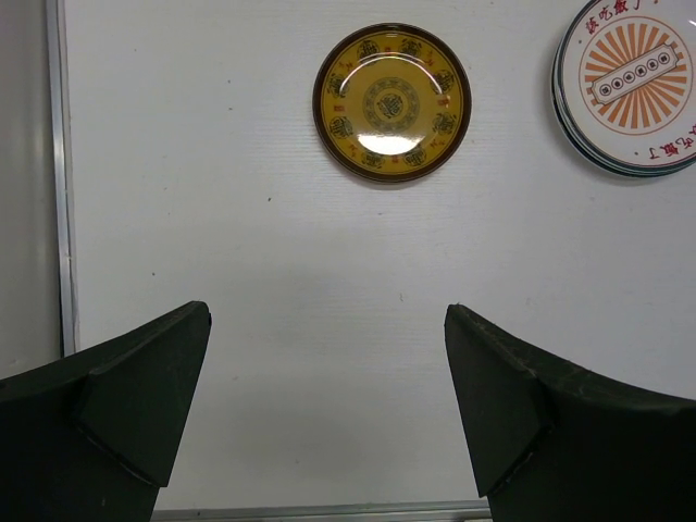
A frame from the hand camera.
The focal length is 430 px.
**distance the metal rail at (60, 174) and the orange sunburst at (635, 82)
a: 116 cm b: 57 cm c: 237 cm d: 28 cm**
b

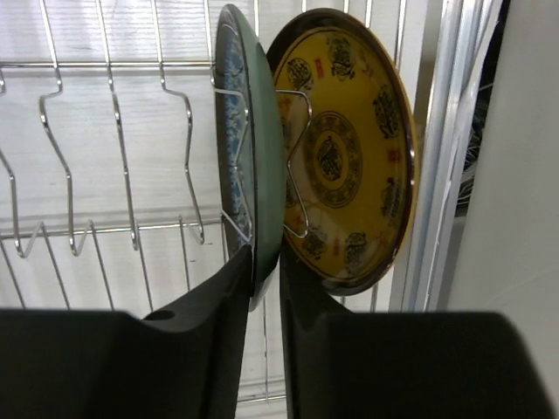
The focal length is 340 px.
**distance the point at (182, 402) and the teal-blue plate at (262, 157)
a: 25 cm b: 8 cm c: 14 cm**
b

